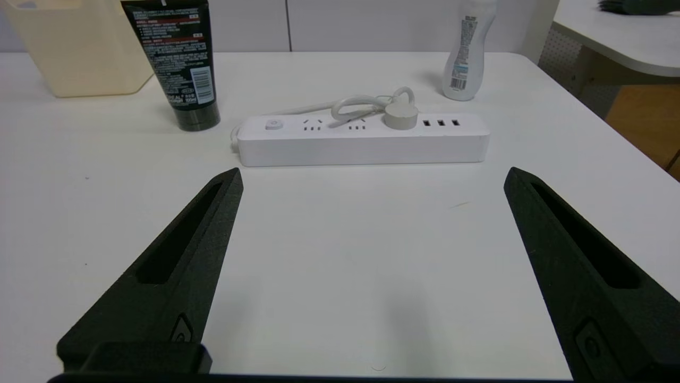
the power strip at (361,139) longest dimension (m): 0.239
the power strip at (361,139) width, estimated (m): 0.071
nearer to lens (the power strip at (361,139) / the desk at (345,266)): desk
